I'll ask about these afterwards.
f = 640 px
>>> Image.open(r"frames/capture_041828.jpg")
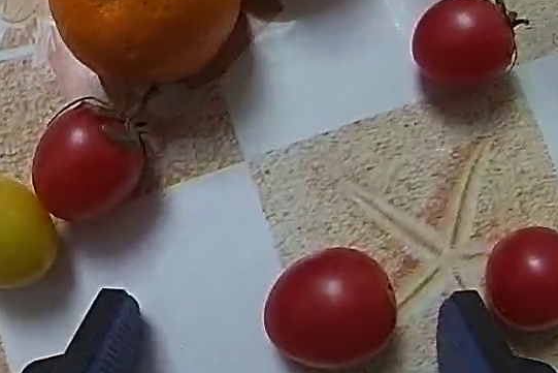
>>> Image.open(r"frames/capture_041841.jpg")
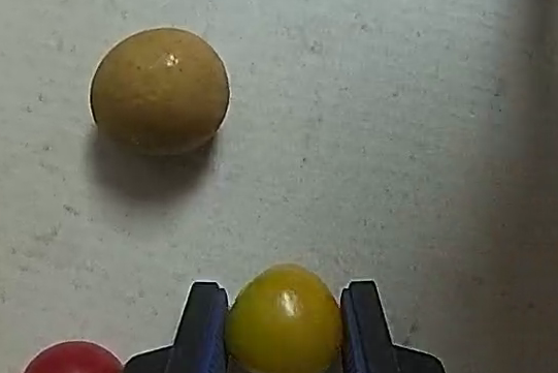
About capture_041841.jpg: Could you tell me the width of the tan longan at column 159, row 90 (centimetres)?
Just about 2.7 centimeters.
